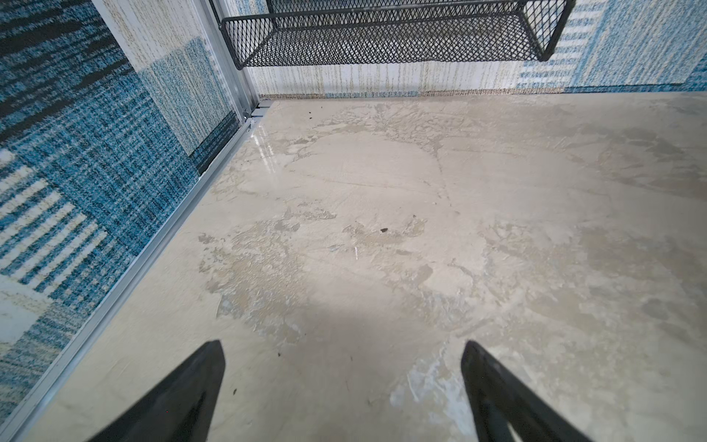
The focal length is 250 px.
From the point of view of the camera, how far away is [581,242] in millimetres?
189

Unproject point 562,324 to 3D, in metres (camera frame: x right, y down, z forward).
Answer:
(0.141, 0.066, 0.156)

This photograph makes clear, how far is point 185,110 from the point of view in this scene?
13.93 inches

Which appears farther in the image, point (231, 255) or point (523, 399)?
point (231, 255)

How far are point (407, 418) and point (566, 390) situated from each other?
0.292ft

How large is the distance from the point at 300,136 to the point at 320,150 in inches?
1.81

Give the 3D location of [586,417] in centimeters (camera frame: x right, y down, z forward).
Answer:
(12.8, 9.9, 12.8)

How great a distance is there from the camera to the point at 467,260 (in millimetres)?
192

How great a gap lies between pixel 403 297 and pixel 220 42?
1.411 feet

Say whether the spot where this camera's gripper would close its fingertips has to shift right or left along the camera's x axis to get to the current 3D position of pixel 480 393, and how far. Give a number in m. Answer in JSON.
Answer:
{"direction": "right", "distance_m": 0.048}

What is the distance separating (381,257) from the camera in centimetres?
20.3

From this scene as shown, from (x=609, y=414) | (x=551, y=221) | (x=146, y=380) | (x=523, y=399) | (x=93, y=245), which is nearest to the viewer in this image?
(x=523, y=399)

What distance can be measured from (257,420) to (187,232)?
0.577ft

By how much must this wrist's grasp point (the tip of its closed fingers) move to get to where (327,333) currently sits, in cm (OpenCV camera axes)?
(-0.8, 2.7, 7.6)

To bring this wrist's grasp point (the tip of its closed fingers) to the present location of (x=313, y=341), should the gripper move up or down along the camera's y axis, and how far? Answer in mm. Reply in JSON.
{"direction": "down", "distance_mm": 31}

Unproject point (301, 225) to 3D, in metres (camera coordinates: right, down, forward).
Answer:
(-0.036, 0.011, 0.236)

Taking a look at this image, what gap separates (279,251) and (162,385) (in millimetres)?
149

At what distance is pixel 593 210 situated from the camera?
0.207m

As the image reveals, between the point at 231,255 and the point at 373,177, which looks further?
the point at 373,177

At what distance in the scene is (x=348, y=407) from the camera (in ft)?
0.468

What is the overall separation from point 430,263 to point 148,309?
9.01 inches

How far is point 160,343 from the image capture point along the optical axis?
181 millimetres

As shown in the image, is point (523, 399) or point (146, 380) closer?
point (523, 399)

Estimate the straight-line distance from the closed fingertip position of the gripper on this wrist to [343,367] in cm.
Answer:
7.4

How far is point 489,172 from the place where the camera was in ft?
0.820

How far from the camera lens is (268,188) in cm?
27.8

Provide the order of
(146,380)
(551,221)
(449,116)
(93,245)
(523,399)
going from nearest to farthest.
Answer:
(523,399)
(146,380)
(551,221)
(93,245)
(449,116)
